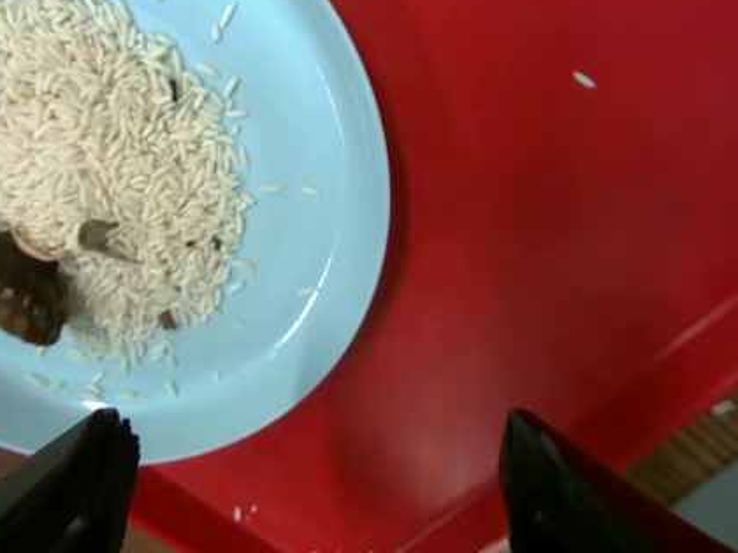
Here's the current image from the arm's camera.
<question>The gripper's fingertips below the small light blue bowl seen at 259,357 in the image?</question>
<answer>Yes.</answer>
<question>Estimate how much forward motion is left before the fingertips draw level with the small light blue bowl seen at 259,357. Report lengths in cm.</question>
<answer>Looks like 8.5 cm.</answer>
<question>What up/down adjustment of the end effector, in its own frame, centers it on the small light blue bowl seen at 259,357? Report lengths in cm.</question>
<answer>The gripper should go 4.9 cm down.</answer>
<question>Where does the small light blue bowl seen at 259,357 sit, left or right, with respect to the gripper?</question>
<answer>Pretty sure it's left.</answer>
